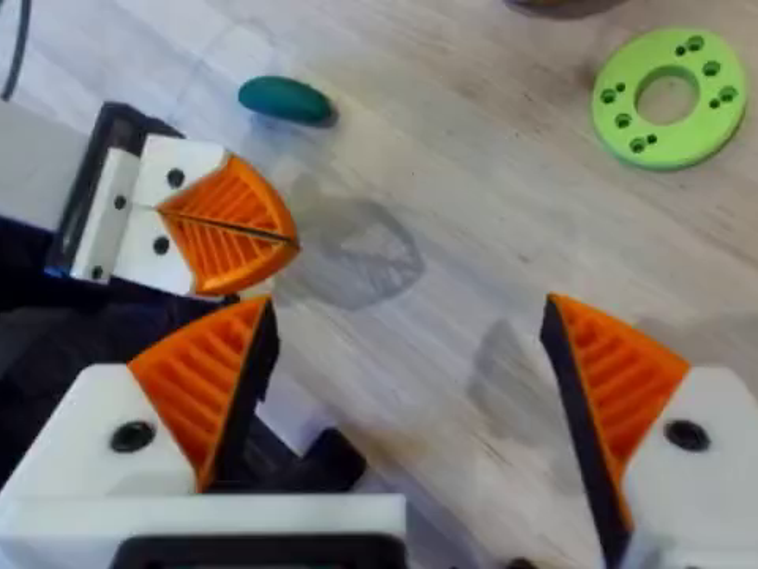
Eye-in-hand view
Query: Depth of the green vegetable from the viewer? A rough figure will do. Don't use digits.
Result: forty-six centimetres
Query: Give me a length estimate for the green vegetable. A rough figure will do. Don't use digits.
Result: eight centimetres
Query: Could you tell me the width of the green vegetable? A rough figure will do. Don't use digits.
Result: three centimetres
